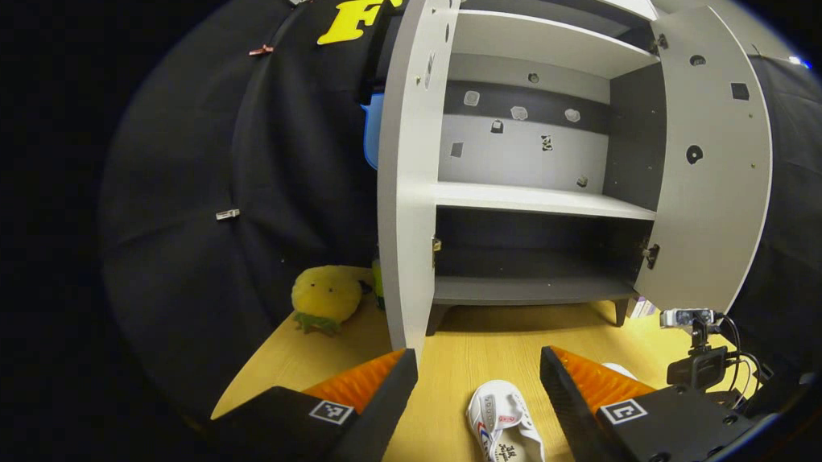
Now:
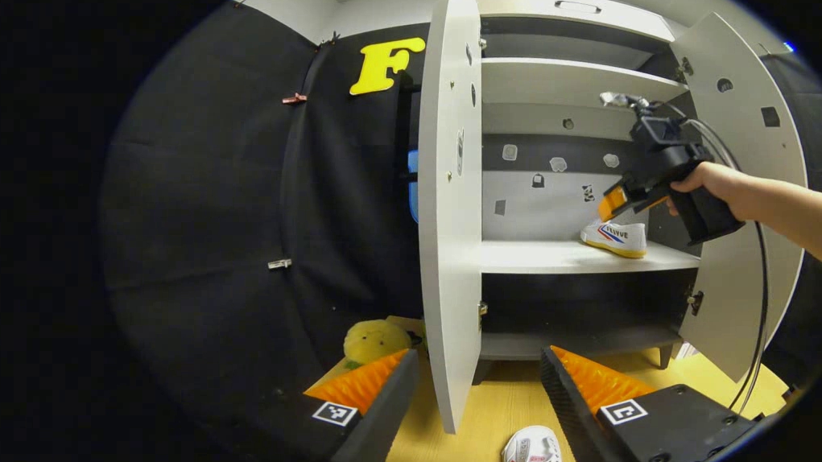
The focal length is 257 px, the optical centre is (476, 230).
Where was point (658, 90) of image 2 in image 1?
[629, 57]
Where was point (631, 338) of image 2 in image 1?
[585, 289]
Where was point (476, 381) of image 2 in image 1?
[430, 331]
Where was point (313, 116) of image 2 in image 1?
[276, 65]
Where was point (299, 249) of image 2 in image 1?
[248, 199]
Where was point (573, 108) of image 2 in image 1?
[540, 64]
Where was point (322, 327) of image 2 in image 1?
[268, 277]
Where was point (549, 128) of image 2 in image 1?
[514, 80]
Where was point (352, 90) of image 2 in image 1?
[320, 40]
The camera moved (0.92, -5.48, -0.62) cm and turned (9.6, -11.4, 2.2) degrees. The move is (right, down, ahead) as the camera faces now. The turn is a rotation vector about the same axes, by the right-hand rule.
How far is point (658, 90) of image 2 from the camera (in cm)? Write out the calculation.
Same point in image 1: (629, 57)
Lens distortion: too large to triangulate
Estimated depth ≈ 41.0 cm
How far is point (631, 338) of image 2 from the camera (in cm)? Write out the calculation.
Same point in image 1: (585, 289)
Lens distortion: too large to triangulate
Estimated depth ≈ 42.4 cm
